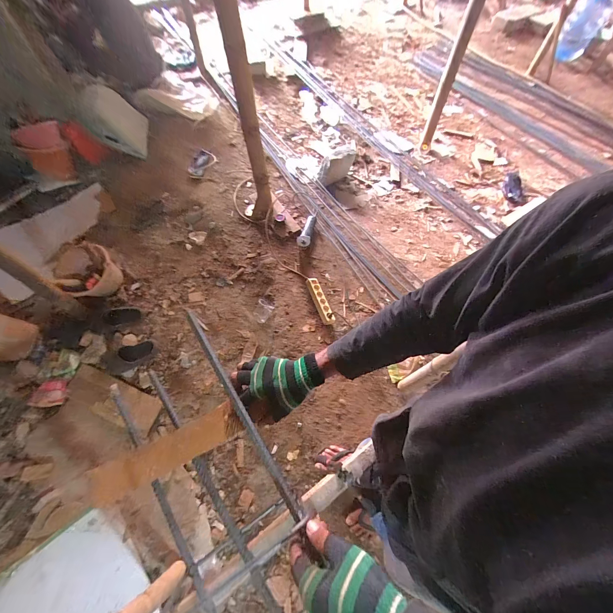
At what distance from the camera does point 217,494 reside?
116.9 centimetres

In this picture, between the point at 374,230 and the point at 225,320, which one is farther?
the point at 374,230

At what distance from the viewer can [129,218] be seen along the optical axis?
168.3 cm

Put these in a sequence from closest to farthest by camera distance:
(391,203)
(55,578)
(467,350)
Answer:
1. (467,350)
2. (55,578)
3. (391,203)

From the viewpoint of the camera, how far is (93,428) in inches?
50.10

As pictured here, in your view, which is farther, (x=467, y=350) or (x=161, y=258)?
(x=161, y=258)

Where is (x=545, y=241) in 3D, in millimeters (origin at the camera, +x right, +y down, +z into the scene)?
(190, -51, 225)

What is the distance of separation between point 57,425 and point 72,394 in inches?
5.47

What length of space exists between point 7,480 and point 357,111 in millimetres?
2963

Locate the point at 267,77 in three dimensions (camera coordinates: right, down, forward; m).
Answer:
(-0.275, -1.614, 1.992)

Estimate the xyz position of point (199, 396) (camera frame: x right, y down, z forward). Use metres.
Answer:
(-0.496, 0.416, 1.303)

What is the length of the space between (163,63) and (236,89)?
1692 millimetres

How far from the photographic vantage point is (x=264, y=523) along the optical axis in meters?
1.140

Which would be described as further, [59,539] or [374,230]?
[374,230]

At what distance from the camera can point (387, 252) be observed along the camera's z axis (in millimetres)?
1599

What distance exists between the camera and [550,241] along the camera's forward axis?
222 mm

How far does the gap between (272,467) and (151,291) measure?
3.567ft

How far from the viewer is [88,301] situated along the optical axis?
138.3 cm

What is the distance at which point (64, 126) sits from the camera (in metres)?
1.543

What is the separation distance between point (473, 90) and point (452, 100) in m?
0.158

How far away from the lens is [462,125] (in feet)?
7.088

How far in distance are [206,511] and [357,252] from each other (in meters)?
1.409

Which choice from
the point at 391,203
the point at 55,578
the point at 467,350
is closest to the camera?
the point at 467,350
